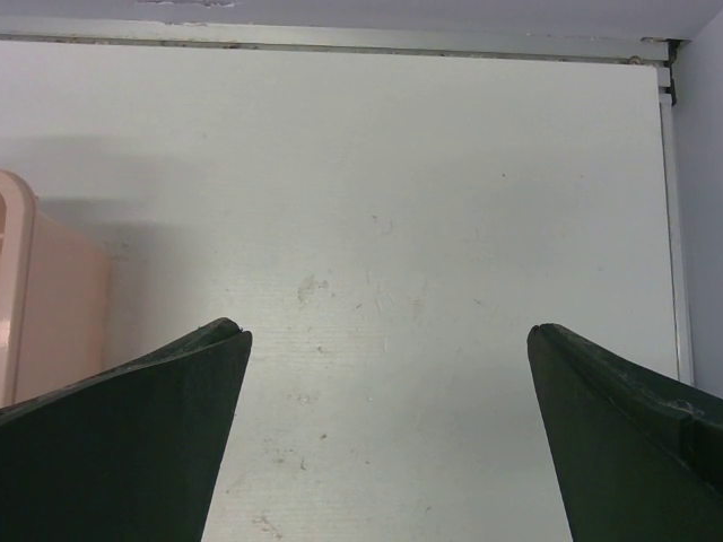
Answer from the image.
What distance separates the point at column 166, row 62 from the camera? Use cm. That's 48.9 cm.
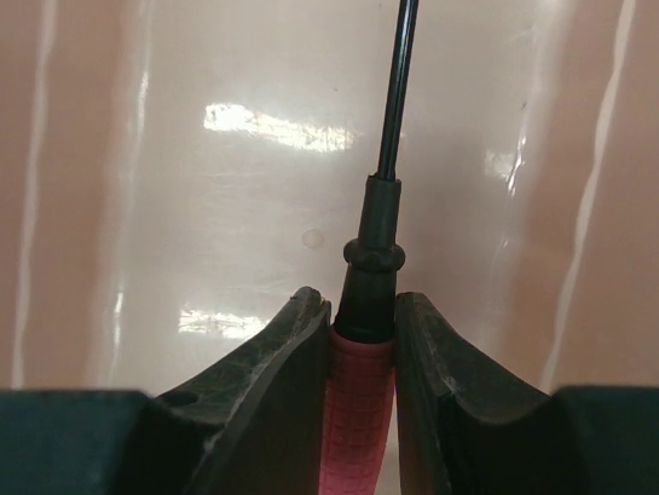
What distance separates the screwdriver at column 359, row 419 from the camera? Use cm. That's 13.1 cm.
